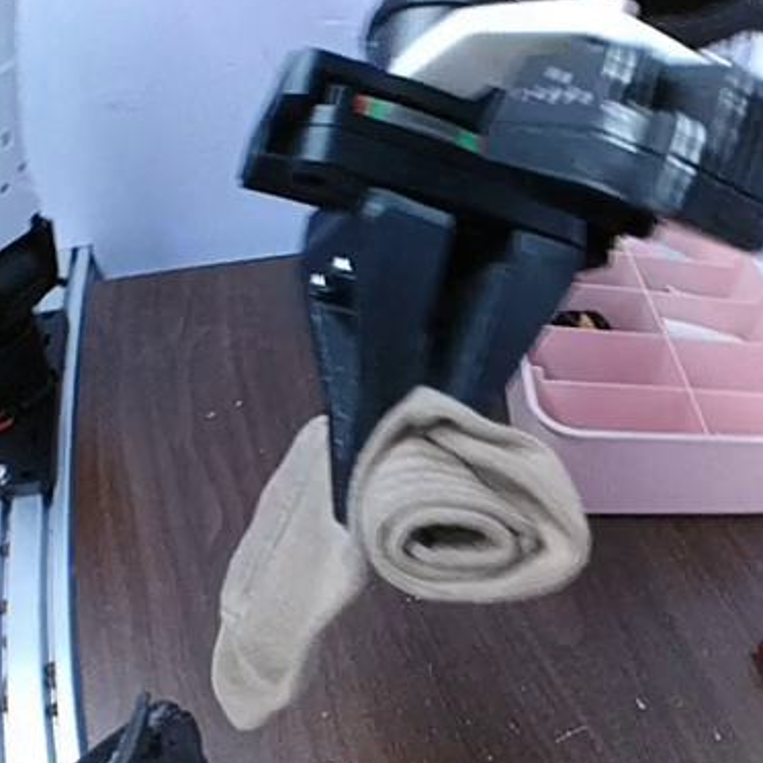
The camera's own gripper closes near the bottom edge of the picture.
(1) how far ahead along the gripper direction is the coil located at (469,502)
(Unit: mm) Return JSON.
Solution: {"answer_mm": 47}
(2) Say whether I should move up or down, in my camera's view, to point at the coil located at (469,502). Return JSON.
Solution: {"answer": "up"}
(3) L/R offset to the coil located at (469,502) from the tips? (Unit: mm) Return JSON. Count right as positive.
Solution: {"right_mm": -4}
